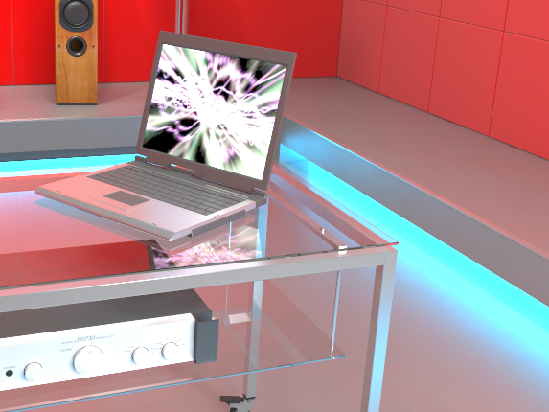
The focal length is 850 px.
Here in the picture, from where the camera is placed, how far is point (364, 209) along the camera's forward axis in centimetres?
375

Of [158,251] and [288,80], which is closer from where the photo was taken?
[158,251]

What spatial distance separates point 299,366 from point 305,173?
187 cm

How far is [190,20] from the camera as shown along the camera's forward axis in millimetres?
4840

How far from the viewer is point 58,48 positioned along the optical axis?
13.4 ft

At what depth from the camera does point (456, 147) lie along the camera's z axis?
3.88 metres

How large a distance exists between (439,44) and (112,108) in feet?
5.57

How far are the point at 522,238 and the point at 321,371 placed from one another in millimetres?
865

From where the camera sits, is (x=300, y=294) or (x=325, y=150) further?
(x=325, y=150)

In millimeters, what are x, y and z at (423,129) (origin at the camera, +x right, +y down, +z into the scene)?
(719, -371, 4156)

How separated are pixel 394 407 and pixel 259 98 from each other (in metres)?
1.04

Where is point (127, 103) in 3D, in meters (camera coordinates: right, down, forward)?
(-0.75, -0.52, 4.29)

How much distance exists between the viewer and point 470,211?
120 inches

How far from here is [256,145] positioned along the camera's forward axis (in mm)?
1600

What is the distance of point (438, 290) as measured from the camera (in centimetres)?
299

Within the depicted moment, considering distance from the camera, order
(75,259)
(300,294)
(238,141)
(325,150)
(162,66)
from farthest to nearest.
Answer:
1. (325,150)
2. (300,294)
3. (162,66)
4. (238,141)
5. (75,259)

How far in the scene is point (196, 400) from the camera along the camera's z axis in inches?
87.5

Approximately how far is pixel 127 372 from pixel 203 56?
64 centimetres

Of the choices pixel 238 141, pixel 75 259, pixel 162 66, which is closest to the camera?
pixel 75 259

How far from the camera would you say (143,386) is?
1372mm

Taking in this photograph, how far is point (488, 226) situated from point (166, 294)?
1689mm

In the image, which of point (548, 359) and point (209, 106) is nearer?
point (209, 106)

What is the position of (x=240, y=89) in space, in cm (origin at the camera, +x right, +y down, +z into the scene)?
(-6, -22, 162)
